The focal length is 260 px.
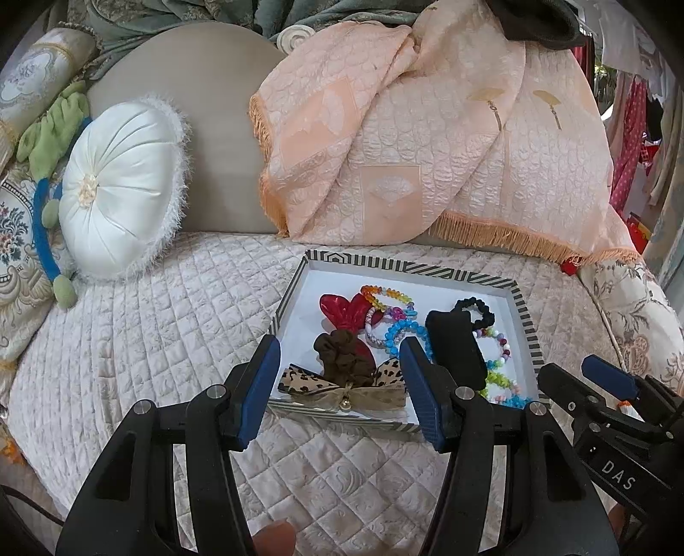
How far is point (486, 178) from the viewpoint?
360 millimetres

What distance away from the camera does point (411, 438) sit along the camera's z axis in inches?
8.81

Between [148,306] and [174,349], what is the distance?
0.376 ft

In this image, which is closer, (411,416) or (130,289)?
(411,416)

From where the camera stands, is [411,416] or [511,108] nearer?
[411,416]

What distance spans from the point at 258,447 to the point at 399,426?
13.9 cm

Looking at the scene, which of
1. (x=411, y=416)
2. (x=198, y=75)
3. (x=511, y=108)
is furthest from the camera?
(x=198, y=75)

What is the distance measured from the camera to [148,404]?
64 millimetres

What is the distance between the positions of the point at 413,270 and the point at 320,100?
29.9cm

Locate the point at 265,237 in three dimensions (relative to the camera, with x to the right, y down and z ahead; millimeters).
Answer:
(-143, -84, 497)

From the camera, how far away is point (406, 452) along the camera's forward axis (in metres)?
0.213

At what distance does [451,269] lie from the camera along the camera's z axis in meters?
0.357

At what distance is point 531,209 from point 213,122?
0.621m

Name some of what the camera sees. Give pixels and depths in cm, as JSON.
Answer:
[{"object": "round white cushion", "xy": [120, 193], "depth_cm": 32.0}, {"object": "leopard-print bow", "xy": [335, 389], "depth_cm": 24.5}, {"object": "peach fringed throw", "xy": [385, 150], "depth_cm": 37.8}, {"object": "brown scrunchie", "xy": [342, 353], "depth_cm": 25.1}]

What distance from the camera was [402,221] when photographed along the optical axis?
1.372 ft

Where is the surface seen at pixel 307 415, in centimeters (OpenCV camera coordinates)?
(-3.2, 13.5, 24.0)

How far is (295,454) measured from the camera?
212mm

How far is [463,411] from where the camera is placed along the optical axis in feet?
0.225
